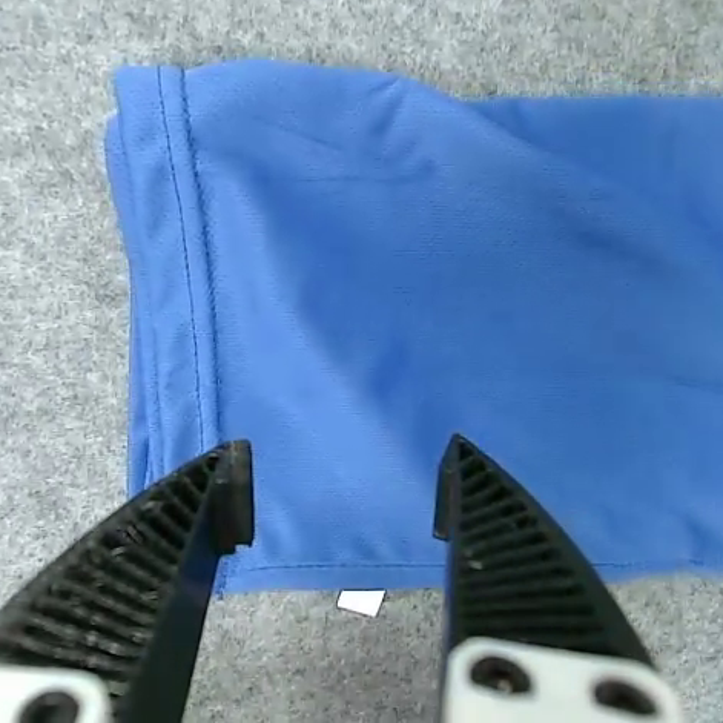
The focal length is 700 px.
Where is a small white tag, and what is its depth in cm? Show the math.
Pixel: (361, 604)
Opposite edges: (336, 603), (381, 603)
Apparent size = 381 - 336 = 45 px
Real size ≈ 1.4 cm
Depth = focal length · real size / apparent size = 700 · 1.4 / 45 = 21.8 cm
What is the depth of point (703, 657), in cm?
23.3
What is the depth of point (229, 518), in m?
0.119
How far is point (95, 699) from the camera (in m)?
0.070
